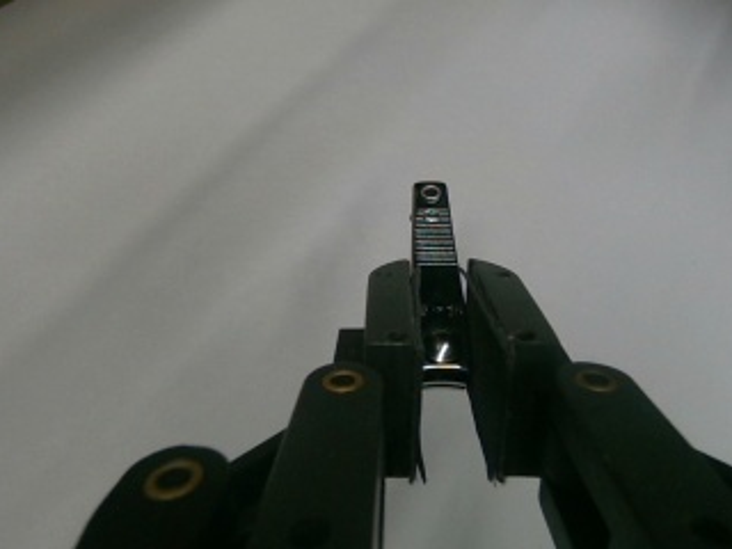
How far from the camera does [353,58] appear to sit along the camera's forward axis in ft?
0.696

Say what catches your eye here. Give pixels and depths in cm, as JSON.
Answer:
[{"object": "slim metal nail clipper", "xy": [433, 243], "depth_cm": 10.7}]

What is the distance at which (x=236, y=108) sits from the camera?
19.5cm

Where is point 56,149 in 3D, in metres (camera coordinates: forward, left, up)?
(0.179, 0.110, 0.044)

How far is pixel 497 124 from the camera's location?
0.664ft

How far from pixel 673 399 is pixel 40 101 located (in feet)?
0.809

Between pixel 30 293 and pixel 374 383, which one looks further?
pixel 30 293

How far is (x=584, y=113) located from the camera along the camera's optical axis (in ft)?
0.687

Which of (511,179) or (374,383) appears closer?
(374,383)

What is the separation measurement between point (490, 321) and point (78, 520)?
0.120 m

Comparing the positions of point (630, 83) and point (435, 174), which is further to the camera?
point (630, 83)

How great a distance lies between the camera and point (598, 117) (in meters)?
0.209

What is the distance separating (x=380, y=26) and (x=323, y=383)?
0.199 meters

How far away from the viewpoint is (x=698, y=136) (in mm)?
209

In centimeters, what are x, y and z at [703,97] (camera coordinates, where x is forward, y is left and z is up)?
(22.0, -15.5, 8.2)

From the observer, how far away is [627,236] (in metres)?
0.183

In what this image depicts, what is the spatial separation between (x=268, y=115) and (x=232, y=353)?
0.313ft

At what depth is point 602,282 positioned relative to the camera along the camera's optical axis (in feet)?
0.569
